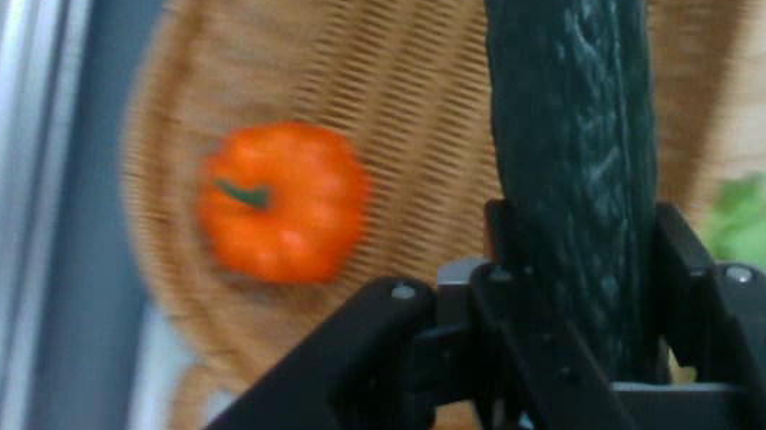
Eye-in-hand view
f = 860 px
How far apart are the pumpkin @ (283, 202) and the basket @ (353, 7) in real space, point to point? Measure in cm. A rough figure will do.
12 cm

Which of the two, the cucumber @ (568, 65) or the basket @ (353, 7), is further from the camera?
the basket

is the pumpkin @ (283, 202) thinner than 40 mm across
nope

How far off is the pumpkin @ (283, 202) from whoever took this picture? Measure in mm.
417 mm

